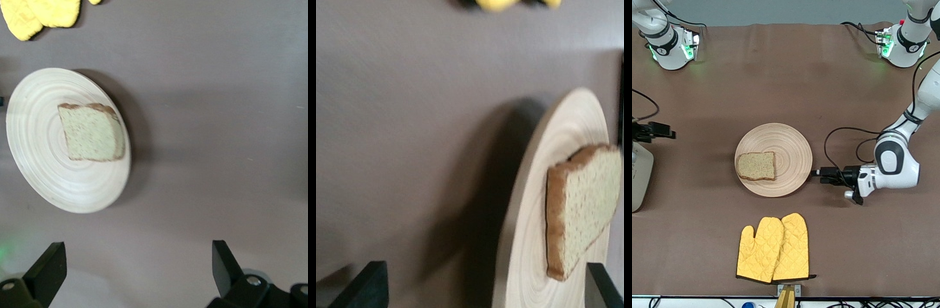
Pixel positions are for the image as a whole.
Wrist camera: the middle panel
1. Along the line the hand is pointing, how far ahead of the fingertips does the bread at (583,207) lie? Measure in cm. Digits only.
13.4
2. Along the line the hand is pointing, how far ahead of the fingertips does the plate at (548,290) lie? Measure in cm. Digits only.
11.4
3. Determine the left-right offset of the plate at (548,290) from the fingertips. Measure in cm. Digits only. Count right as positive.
4.4
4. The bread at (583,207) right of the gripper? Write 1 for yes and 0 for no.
1
